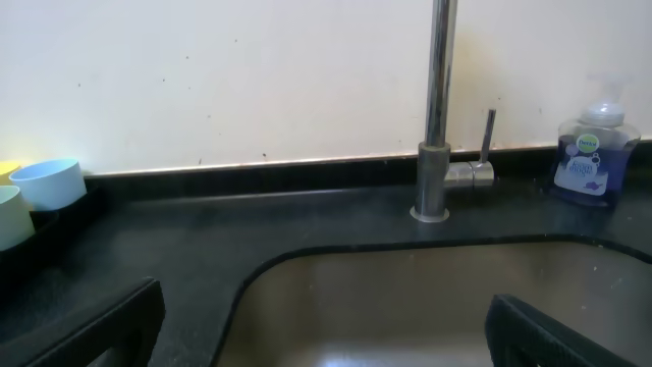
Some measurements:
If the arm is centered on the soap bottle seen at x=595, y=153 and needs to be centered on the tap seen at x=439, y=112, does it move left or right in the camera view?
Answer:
left
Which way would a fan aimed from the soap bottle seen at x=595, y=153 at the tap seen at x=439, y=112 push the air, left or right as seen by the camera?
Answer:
left
